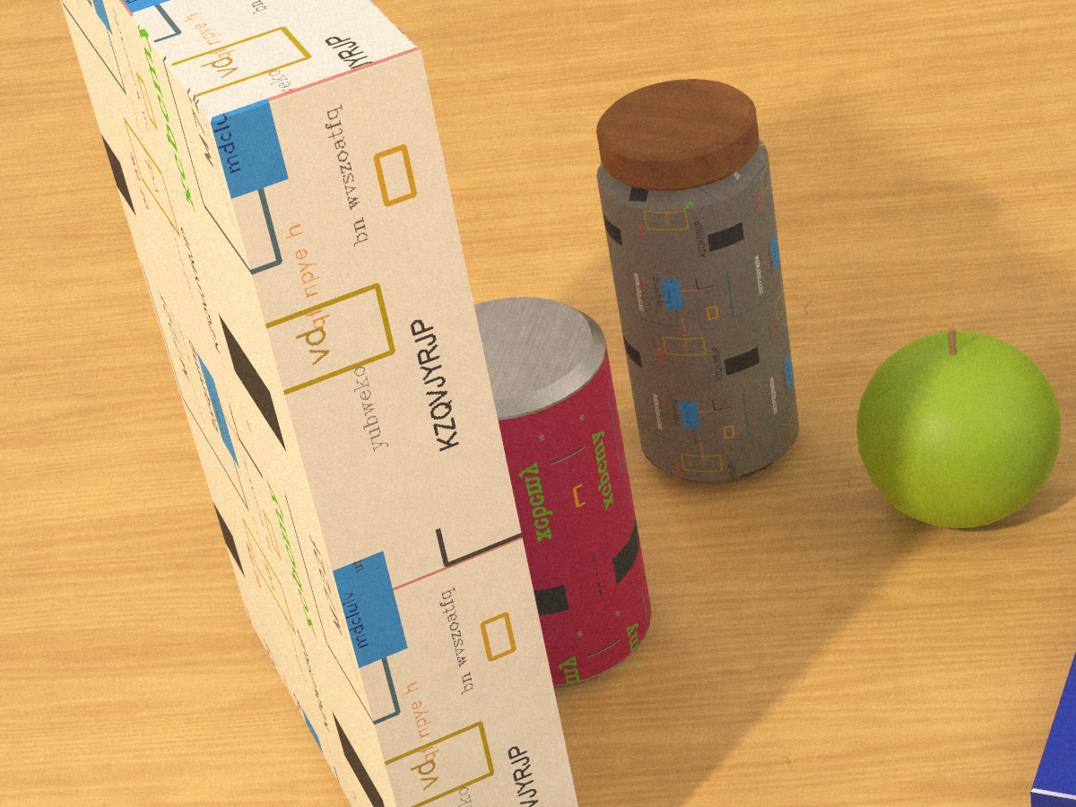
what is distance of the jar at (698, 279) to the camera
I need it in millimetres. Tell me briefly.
Estimated at 804 mm.
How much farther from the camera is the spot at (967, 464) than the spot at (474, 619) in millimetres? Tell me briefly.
Something like 149 mm.
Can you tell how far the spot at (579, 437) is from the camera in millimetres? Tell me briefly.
About 729 mm.
